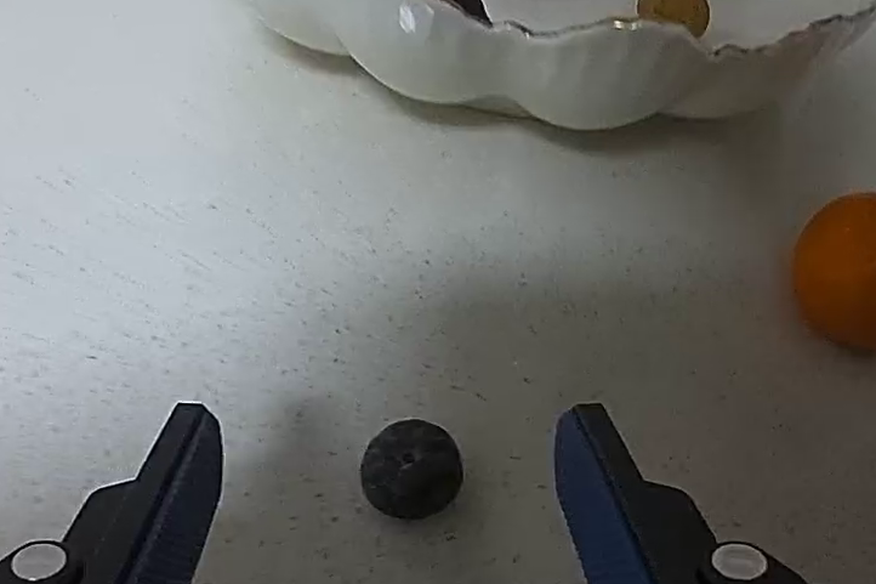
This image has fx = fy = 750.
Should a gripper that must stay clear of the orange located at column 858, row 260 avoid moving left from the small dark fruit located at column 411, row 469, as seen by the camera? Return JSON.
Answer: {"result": "no"}
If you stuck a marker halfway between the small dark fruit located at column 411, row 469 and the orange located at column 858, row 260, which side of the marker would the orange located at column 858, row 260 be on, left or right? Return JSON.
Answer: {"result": "right"}
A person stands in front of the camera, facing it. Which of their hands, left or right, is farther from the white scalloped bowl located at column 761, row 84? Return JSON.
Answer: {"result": "right"}
